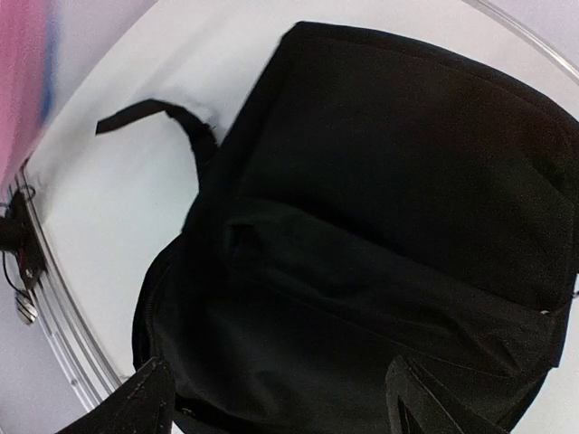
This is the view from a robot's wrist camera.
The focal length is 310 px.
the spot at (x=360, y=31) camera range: 0.21 m
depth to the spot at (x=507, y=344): 0.15 m
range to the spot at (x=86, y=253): 0.39 m
